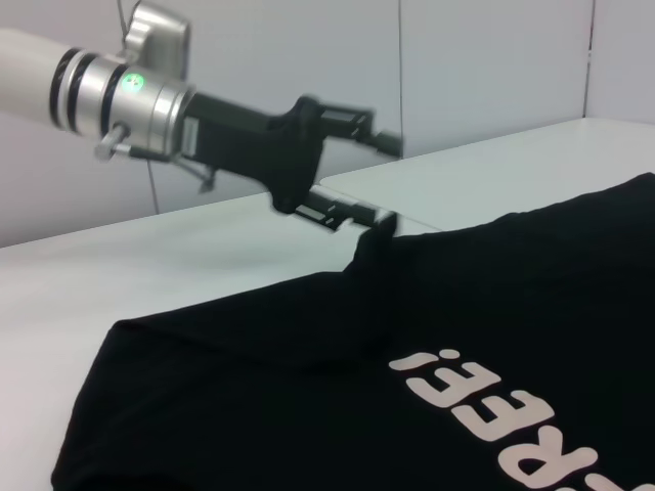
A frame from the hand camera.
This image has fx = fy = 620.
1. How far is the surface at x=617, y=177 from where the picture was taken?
~31.7 inches.
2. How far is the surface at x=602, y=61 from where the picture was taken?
~43.7 inches.
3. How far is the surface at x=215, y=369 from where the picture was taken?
~16.7 inches.
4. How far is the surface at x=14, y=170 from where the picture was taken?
~29.0 inches.
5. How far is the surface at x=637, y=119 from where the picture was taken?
~42.8 inches.
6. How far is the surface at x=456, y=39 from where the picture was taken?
~38.5 inches.
